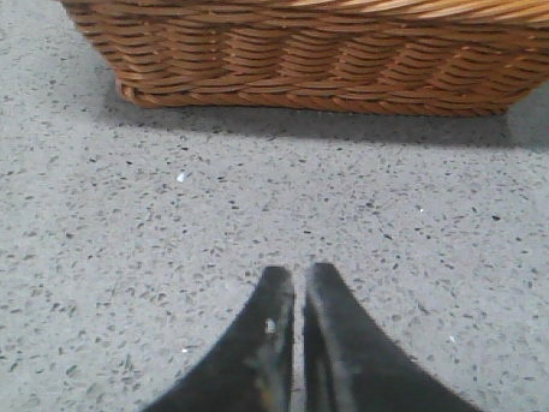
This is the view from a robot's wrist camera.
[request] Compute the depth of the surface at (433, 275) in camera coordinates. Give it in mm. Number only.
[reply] 187
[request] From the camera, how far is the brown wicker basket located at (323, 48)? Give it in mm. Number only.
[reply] 219
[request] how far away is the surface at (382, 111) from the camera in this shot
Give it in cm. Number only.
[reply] 25
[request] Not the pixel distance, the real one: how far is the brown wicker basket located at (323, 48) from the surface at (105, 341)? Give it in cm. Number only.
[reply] 13
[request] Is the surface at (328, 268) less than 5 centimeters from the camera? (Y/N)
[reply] N
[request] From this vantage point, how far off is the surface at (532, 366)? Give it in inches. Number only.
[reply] 6
